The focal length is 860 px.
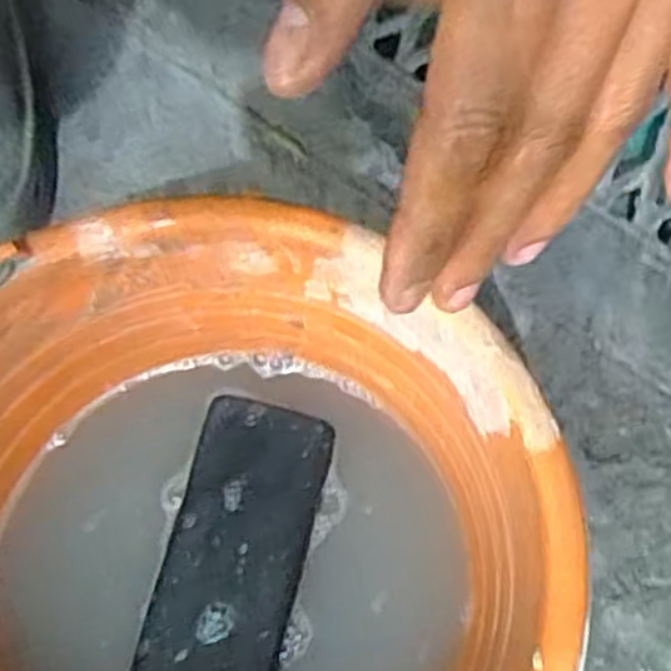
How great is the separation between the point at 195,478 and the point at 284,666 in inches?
3.69

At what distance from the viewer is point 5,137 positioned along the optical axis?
1.716 feet

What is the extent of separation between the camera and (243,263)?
14.13 inches

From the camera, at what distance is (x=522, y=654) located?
0.295 metres

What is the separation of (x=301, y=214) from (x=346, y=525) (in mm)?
139

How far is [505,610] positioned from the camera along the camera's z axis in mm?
327

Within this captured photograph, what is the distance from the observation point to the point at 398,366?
1.234 ft

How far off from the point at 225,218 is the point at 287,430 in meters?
0.104

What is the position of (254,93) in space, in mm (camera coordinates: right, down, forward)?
(-50, -146, 589)

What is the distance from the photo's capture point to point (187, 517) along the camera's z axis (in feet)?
1.252

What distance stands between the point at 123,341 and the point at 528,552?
0.198 m

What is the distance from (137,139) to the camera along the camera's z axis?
58.2 centimetres

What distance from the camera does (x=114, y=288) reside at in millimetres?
362

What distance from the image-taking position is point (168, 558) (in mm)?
376

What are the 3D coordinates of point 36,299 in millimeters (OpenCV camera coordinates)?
(-115, -11, 347)

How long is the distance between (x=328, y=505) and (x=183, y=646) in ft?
0.296

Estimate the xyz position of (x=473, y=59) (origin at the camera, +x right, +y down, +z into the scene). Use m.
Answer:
(0.026, -0.048, 0.169)
